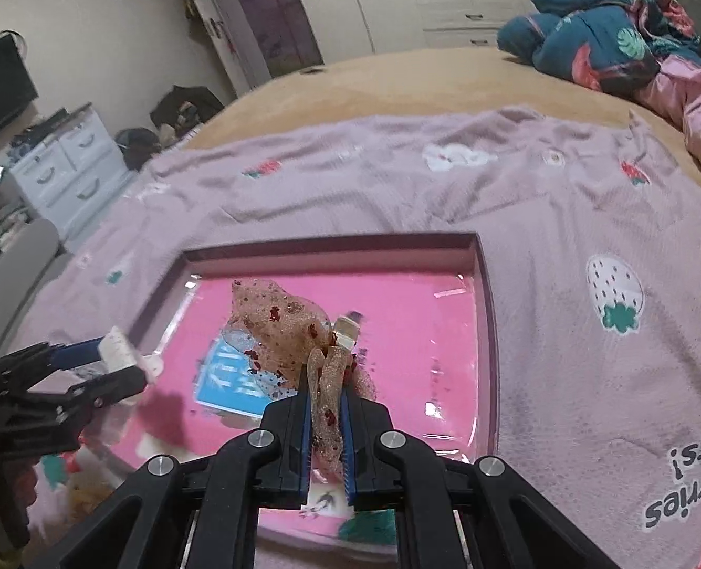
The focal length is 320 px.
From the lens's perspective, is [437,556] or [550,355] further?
[550,355]

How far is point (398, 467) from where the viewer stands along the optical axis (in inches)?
2.62

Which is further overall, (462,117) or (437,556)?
(462,117)

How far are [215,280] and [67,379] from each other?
251 millimetres

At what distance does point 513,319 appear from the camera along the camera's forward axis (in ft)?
0.690

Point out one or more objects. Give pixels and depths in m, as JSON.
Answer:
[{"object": "tulle bow", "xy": [286, 329], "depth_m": 0.132}]

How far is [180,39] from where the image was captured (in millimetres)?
1755

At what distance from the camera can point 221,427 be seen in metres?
0.211

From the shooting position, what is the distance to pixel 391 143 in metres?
0.426

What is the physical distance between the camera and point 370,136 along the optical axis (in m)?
0.452

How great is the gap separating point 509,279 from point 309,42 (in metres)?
3.450

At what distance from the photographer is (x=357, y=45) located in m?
1.920

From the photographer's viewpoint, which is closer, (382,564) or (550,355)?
(382,564)

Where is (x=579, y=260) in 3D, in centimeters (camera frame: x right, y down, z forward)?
(19.5, -2.2, 22.2)

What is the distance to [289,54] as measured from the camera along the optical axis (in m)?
2.716

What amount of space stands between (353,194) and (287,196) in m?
0.089

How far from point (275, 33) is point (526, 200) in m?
3.496

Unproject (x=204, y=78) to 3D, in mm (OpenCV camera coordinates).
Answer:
(-1193, -1774, 2118)
